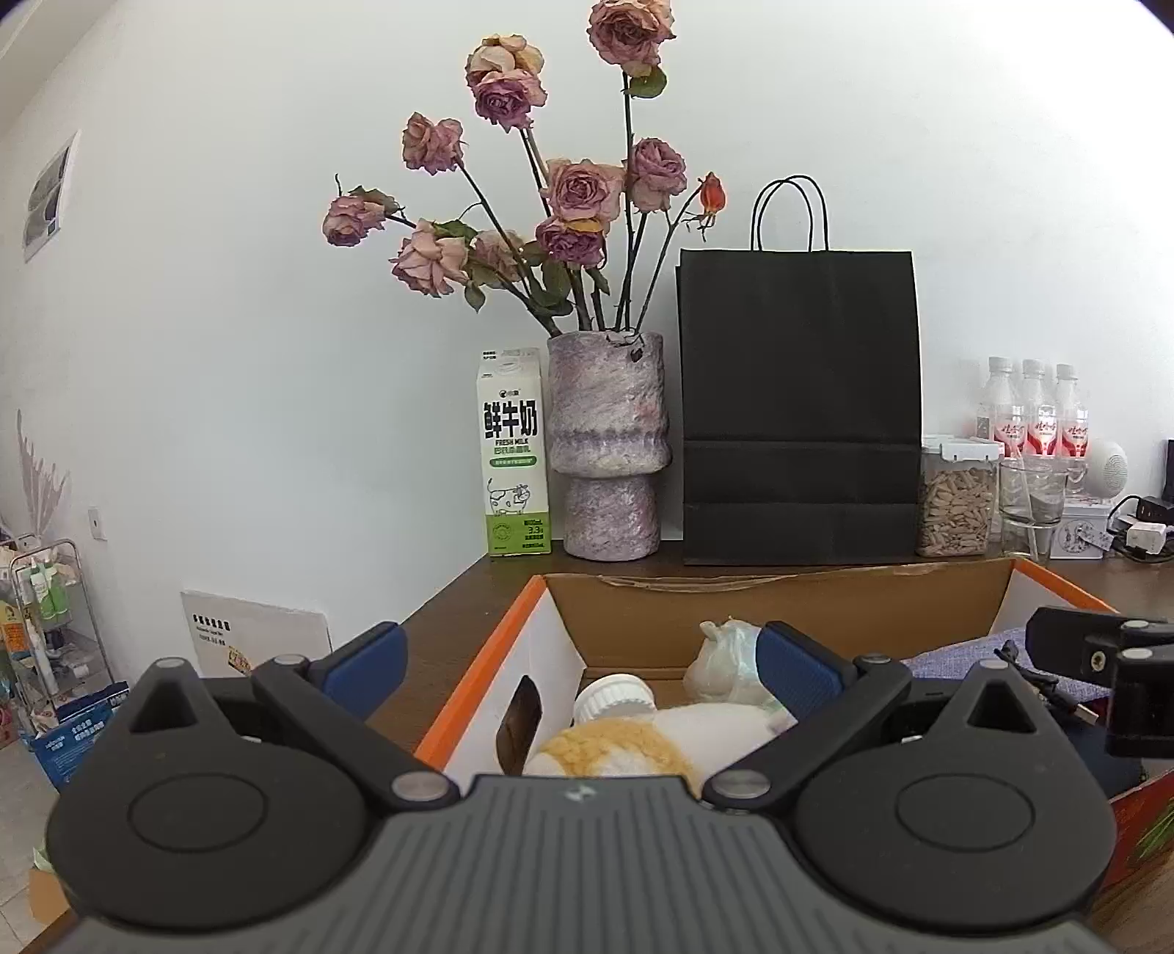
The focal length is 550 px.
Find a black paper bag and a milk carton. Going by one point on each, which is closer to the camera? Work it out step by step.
Black paper bag: pixel (800, 359), depth ≈ 52.4 cm
Milk carton: pixel (511, 425), depth ≈ 61.2 cm
Compare the depths: 52.4 < 61.2
Closer: black paper bag
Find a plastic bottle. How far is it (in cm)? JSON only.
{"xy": [1037, 402], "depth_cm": 51.9}
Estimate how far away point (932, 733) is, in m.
0.06
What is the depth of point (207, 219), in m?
0.77
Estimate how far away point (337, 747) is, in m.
0.07
